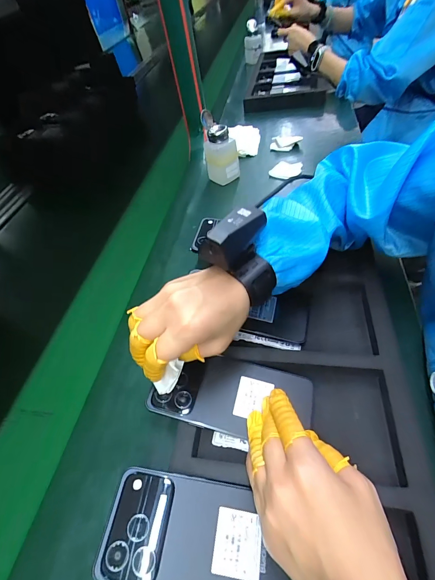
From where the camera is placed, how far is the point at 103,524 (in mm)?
273

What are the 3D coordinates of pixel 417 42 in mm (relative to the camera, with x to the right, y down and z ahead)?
(429, -532, 646)

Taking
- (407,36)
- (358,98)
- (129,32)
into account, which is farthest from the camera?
(129,32)

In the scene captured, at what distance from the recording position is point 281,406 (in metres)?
0.258

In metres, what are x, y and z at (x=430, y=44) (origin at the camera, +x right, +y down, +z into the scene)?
(0.454, -0.524, 0.641)

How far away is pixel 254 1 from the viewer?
1.629 m

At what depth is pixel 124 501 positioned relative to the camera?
243 mm

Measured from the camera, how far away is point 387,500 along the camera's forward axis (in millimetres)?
233

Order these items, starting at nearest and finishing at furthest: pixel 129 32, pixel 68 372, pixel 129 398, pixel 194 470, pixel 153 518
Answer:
pixel 153 518
pixel 194 470
pixel 129 398
pixel 68 372
pixel 129 32

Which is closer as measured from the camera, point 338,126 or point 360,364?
point 360,364

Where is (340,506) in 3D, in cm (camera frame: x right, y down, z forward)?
(7.7, 13.5, 18.8)

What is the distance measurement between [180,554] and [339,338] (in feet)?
0.797

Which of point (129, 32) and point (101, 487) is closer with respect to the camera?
point (101, 487)

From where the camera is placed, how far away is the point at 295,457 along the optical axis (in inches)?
8.32

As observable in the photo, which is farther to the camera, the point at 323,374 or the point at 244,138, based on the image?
the point at 244,138

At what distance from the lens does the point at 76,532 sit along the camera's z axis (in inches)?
10.68

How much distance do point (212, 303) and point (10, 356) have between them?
448 millimetres

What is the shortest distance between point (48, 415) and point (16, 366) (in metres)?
0.218

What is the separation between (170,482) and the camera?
256 millimetres

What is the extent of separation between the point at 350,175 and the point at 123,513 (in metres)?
0.377

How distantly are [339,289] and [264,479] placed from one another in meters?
0.240

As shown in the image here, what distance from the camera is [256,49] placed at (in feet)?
3.480

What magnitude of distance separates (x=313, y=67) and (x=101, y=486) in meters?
1.026
